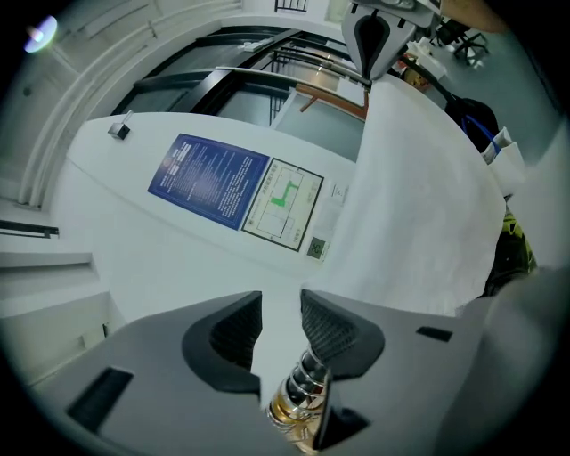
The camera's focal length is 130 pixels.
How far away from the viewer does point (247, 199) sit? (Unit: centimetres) Roughly 45.3 cm.
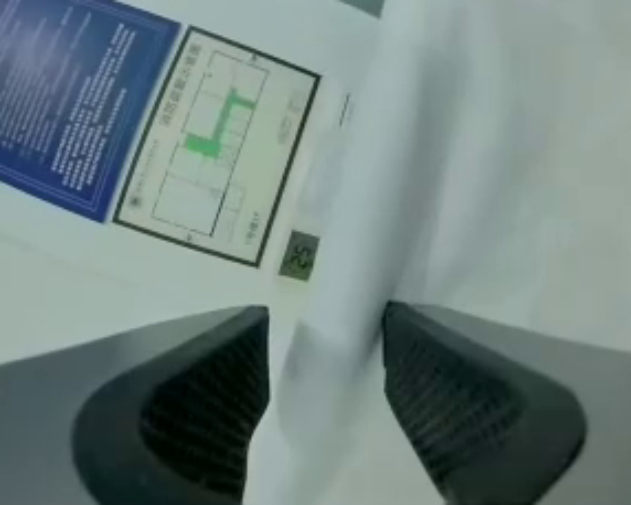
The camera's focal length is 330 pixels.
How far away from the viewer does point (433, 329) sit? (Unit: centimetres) Roughly 9.7 cm.
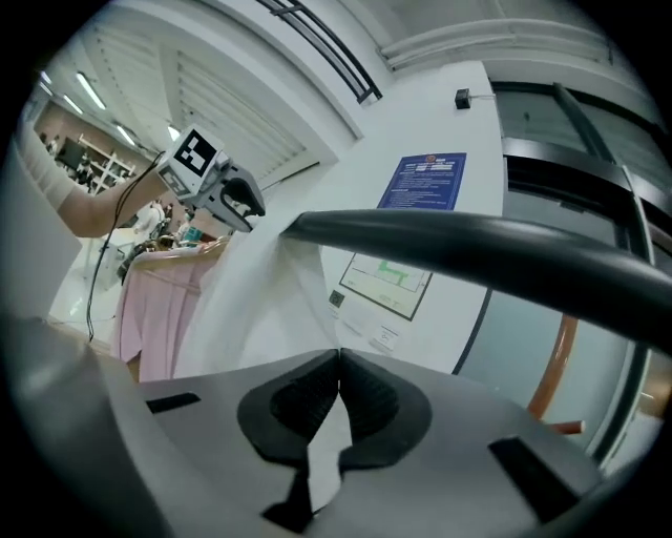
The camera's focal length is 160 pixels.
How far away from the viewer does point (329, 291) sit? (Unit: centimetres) Roughly 60.9 cm.
